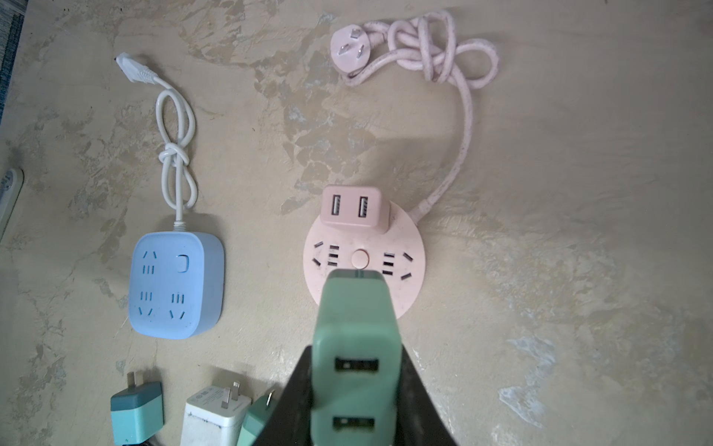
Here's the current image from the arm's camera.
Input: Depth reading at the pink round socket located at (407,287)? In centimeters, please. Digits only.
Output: 18.8
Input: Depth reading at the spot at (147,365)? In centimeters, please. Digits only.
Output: 28.5
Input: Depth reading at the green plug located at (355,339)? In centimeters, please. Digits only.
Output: 7.0
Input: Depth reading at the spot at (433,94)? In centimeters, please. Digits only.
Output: 22.5
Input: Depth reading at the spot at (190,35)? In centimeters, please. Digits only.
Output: 31.8
